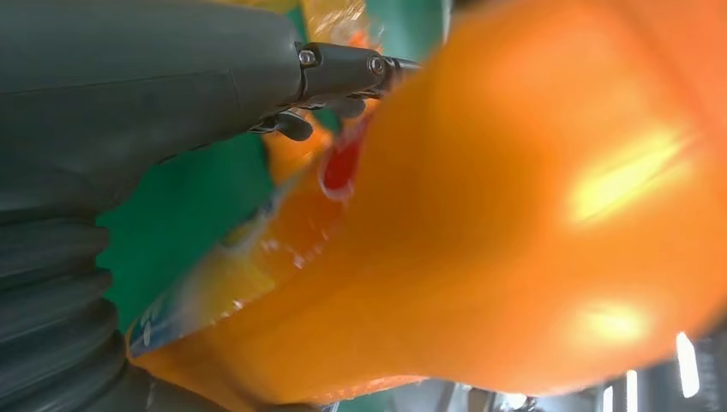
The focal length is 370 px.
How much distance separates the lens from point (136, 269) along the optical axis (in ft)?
0.90

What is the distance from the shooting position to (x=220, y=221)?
343mm

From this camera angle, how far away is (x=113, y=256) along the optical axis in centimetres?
25.9

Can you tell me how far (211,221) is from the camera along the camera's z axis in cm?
33.3
